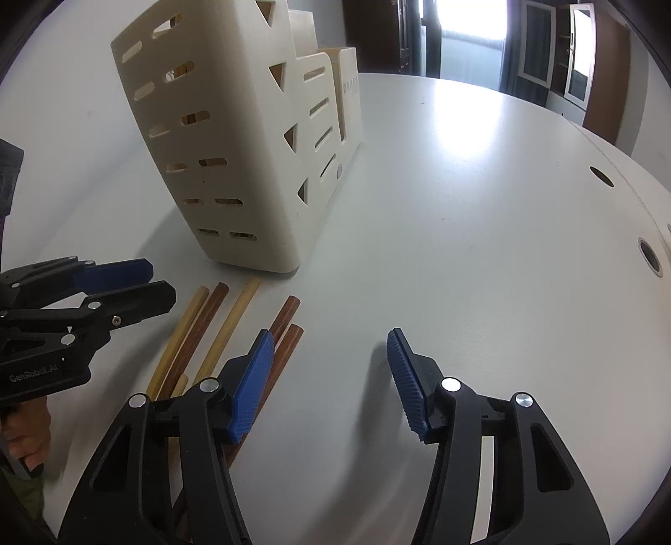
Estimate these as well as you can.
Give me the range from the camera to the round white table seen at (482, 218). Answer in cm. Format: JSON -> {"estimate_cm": 18.7}
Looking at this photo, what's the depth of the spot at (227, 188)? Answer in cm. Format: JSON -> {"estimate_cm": 11.8}
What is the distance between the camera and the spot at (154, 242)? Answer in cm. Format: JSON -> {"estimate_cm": 21.1}
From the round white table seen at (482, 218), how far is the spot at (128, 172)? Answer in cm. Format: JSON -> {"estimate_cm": 61.0}
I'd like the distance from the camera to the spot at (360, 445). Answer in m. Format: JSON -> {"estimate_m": 0.105}
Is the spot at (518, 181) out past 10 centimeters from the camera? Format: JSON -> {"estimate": true}
